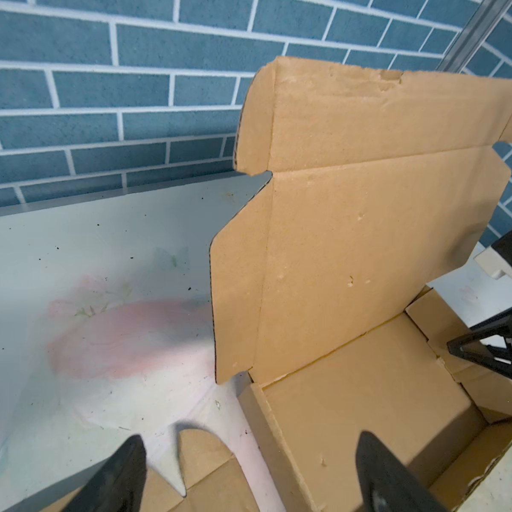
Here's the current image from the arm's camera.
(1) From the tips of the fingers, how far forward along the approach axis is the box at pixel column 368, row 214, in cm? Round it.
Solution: Still 14 centimetres.
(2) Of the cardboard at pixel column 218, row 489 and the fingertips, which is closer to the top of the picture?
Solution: The fingertips are closer to the top edge than the cardboard at pixel column 218, row 489.
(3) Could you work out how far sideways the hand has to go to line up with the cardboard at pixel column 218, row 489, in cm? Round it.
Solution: Approximately 2 centimetres to the left.
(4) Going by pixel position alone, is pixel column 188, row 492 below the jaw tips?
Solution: Yes.
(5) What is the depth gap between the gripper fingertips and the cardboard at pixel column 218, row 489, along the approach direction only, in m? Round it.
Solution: 0.08 metres forward.
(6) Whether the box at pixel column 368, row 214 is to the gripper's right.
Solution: yes
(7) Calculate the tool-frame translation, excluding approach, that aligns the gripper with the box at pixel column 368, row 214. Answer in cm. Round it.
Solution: It's 9 centimetres to the right and 4 centimetres up in the gripper's frame.
